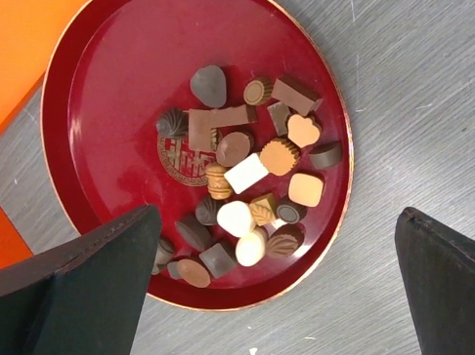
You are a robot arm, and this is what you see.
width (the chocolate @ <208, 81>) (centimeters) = 3.0
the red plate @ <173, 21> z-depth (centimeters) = 36.2
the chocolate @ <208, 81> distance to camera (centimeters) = 34.3
